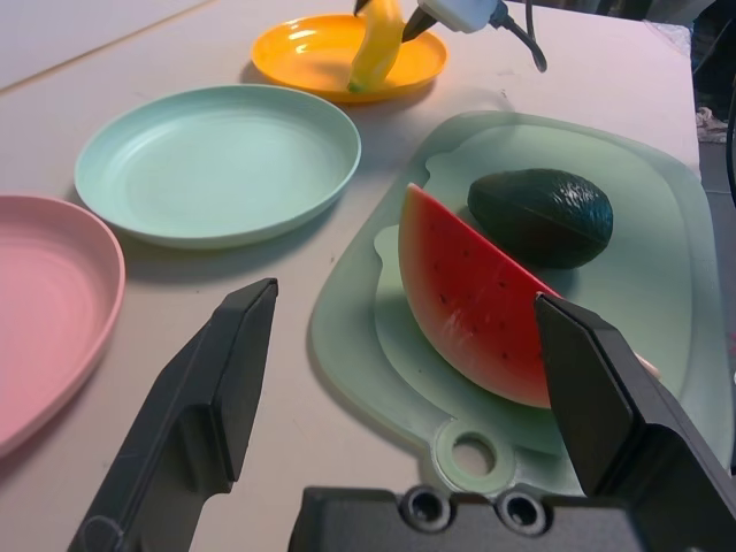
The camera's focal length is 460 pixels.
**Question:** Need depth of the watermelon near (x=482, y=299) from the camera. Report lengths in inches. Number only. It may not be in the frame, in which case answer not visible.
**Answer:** 7.7

